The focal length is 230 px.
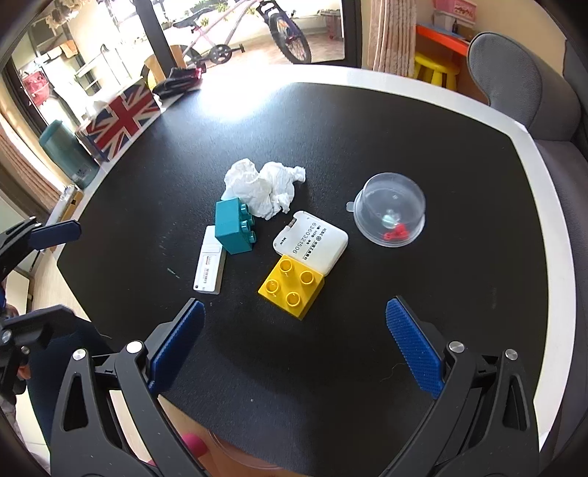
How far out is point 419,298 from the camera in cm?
14.0

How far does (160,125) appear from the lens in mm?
326

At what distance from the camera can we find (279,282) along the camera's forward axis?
0.140 metres

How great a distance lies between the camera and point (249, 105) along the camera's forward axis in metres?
0.292

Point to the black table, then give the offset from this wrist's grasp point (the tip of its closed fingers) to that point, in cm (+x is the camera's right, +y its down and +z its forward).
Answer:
(367, 367), offset (4.7, 4.8, -0.4)

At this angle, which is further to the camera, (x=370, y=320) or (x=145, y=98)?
(x=145, y=98)

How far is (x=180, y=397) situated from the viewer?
0.416ft

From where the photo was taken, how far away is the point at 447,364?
0.058 meters

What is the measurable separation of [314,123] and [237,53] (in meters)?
1.544

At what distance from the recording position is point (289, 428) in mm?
111

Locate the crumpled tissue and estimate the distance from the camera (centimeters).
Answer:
[264, 187], 17.3 centimeters

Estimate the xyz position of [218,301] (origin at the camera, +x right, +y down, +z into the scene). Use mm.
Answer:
(-57, 48, 161)

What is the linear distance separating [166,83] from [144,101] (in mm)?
83

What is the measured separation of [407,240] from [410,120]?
180 mm

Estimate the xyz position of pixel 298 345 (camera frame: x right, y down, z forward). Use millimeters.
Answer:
(3, 72, 139)

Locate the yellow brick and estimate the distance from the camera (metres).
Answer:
[292, 290], 0.138 metres

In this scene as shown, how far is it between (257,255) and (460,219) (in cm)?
18.0

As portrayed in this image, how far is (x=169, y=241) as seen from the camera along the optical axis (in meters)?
0.195

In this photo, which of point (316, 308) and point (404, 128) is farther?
point (404, 128)

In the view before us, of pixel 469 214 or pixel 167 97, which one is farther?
pixel 167 97
